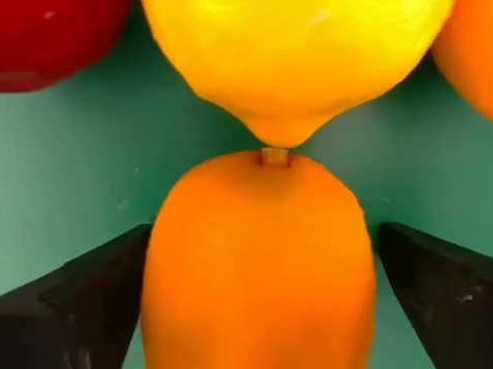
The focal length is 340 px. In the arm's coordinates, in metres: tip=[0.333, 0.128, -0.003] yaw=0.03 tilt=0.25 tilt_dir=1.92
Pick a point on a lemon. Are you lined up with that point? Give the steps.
Lemon: pixel (289, 51)
Where the gripper would land: (263, 242)
Offset right in the picture: about 0.003 m
Offset up in the picture: about 0.048 m
Picture right, in the arm's axes = (cos(yaw), sin(yaw)) = (cos(0.03), sin(0.03)) = (1.000, 0.030)
Picture up, in the arm's axes = (-sin(yaw), cos(yaw)) = (-0.030, 1.000)
Move = offset right * picture right + offset up * picture up = 0.003 * (1.000, 0.030) + 0.048 * (-0.030, 1.000) = (0.002, 0.048) m
New position = tip + move = (0.333, 0.128) + (0.002, 0.048) = (0.335, 0.176) m
Distance to move = sqrt(0.002^2 + 0.048^2) = 0.048 m
Lined up (within 0.02 m)? 0.048 >= 0.02, so no
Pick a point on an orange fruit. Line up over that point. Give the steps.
Orange fruit: pixel (257, 268)
Where the gripper would land: (263, 242)
Offset right in the picture: about -0.002 m
Offset up in the picture: about 0.006 m (measured in the arm's xy plane; from this camera angle, the point appears below the landing spot)
Picture right, in the arm's axes = (cos(yaw), sin(yaw)) = (cos(0.03), sin(0.03)) = (1.000, 0.030)
Picture up, in the arm's axes = (-sin(yaw), cos(yaw)) = (-0.030, 1.000)
Move = offset right * picture right + offset up * picture up = -0.002 * (1.000, 0.030) + 0.006 * (-0.030, 1.000) = (-0.002, 0.006) m
New position = tip + move = (0.333, 0.128) + (-0.002, 0.006) = (0.331, 0.134) m
Distance to move = sqrt((-0.002)^2 + 0.006^2) = 0.006 m
Lined up before moving (within 0.02 m)? 0.006 < 0.02, so yes
